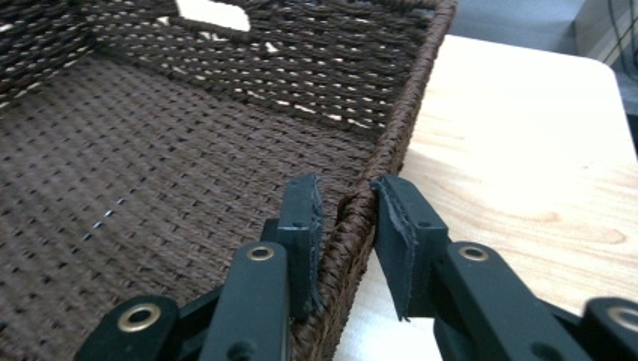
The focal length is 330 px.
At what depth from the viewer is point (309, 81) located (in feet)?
0.85

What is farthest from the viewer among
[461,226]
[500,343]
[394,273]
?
[461,226]

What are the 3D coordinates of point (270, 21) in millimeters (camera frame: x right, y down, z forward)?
(-36, -118, 242)

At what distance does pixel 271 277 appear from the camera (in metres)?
0.06

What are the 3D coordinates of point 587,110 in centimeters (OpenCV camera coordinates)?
(25.4, -6.6, 30.6)

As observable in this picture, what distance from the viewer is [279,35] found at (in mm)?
246

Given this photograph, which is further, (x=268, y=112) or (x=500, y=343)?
(x=268, y=112)

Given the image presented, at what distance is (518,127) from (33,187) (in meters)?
0.41

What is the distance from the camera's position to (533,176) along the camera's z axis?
258mm

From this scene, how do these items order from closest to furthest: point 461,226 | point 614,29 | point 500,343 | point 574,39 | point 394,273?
point 500,343 → point 394,273 → point 461,226 → point 614,29 → point 574,39

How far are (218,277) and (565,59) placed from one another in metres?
0.41

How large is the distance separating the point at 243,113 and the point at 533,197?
0.25 meters

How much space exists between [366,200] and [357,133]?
177 millimetres

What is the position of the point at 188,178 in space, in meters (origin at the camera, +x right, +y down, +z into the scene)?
(-0.100, -0.001, 0.253)

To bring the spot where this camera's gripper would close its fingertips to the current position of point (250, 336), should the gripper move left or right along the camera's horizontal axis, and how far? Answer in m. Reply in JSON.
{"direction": "left", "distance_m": 0.019}

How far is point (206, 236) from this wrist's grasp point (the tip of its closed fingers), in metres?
0.14

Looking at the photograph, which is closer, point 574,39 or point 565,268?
point 565,268

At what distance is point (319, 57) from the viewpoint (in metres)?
0.24

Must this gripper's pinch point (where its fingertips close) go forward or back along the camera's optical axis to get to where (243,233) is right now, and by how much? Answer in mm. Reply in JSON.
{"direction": "forward", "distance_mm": 107}

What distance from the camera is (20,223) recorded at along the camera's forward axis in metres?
0.23

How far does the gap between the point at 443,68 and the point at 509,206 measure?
0.583 ft

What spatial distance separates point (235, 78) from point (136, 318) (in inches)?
10.44

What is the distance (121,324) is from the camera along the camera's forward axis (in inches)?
2.19

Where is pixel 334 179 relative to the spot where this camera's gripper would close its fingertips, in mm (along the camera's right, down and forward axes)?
(3, -7, 134)

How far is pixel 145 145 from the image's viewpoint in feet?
0.91

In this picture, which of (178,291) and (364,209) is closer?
(364,209)

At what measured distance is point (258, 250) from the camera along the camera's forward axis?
0.234 ft
